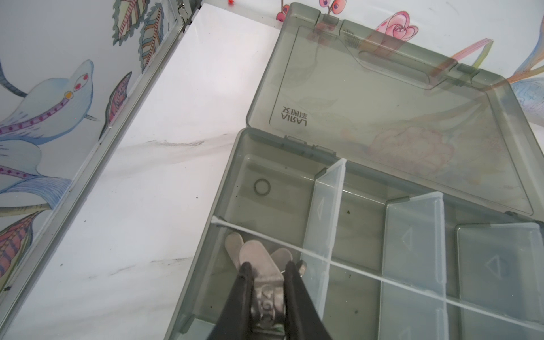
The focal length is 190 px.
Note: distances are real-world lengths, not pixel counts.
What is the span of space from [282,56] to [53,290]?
273 millimetres

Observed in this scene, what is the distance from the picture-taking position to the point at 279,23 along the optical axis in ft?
0.868

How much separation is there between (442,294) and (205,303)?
6.18 inches

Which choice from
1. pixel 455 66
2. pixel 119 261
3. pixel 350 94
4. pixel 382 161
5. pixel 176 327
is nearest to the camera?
pixel 176 327

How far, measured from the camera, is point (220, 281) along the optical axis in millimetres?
151

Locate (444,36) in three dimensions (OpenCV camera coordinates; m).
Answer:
(0.217, -0.148, 0.235)

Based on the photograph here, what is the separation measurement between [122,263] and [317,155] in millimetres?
170

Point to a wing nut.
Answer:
(256, 252)

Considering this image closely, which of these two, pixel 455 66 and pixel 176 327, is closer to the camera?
pixel 176 327

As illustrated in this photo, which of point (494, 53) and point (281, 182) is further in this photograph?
point (494, 53)

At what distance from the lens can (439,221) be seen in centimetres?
12.8

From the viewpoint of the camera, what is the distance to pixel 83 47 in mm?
179

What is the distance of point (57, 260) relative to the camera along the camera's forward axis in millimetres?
144

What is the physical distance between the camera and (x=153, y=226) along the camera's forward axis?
0.159m

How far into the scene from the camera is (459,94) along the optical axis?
0.804 ft

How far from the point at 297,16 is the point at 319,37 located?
0.139ft

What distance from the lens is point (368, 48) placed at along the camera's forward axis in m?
0.250

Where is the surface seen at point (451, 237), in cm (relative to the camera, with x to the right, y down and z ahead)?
(17.6, 6.5, 18.4)

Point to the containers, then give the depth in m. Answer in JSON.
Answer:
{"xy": [279, 206], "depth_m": 0.174}
